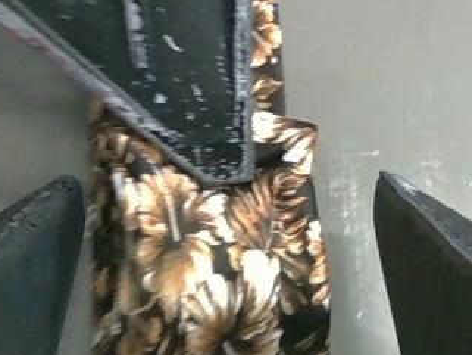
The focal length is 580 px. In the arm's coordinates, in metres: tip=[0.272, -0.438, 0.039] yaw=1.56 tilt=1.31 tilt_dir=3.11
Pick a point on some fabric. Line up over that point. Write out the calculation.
Fabric: at (212, 276)
Spot straight below the gripper: (225, 189)
Gap right in the picture ≈ -0.004 m
Gap up in the picture ≈ -0.025 m
Picture right, in the arm's axes = (cos(yaw), sin(yaw)) = (cos(1.56), sin(1.56)) = (0.011, 1.000)
Picture up, in the arm's axes = (-sin(yaw), cos(yaw)) = (-1.000, 0.011)
Move = gap right × picture right + gap up × picture up = -0.004 × (0.011, 1.000) + (-0.025) × (-1.000, 0.011) = (0.025, -0.004) m
Target = tip + move = (0.272, -0.438) + (0.025, -0.004) = (0.297, -0.442) m
Distance to move = √(0.025² + (-0.004)²) = 0.025 m
Lined up before the move (within 0.02 m)? 0.025 ≥ 0.02, so no
